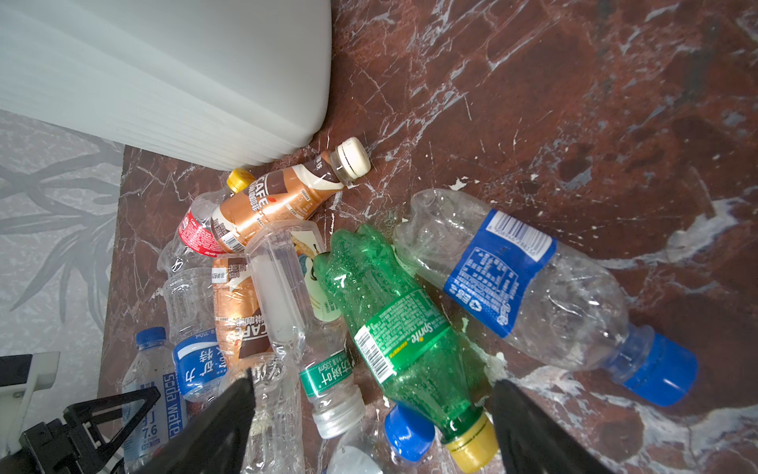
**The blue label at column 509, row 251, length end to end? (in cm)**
5.9

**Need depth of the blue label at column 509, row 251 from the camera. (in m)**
0.152

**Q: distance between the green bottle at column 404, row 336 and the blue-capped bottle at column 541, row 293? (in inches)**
3.2

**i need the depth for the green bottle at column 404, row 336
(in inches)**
6.3

